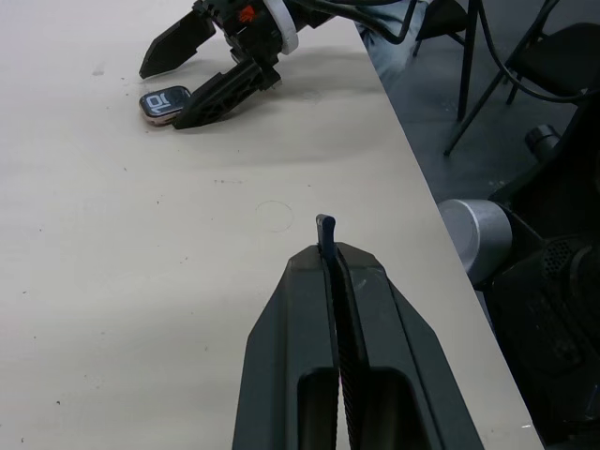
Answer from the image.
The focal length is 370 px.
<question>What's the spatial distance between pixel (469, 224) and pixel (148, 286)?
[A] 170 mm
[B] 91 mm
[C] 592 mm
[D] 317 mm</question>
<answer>D</answer>
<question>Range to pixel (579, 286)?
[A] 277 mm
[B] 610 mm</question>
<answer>A</answer>
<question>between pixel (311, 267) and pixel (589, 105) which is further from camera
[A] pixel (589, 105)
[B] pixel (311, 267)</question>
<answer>A</answer>
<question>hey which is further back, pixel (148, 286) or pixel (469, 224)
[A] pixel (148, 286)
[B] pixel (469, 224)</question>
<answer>B</answer>
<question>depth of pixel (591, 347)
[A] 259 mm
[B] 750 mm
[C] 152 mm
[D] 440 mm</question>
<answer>A</answer>
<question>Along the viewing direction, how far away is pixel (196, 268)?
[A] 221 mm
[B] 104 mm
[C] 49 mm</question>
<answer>A</answer>
